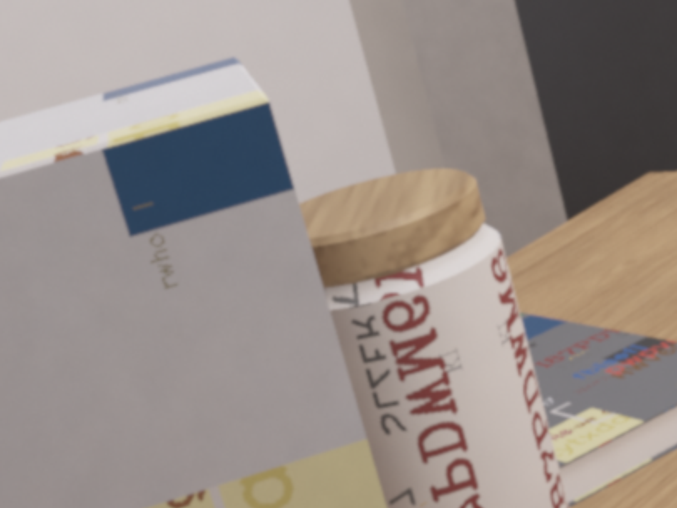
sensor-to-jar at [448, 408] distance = 18 inches
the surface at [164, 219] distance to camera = 11 inches
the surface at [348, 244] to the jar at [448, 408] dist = 2 inches
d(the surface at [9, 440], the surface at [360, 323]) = 7 inches
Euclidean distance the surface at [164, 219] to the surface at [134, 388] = 1 inch
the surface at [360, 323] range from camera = 18 inches
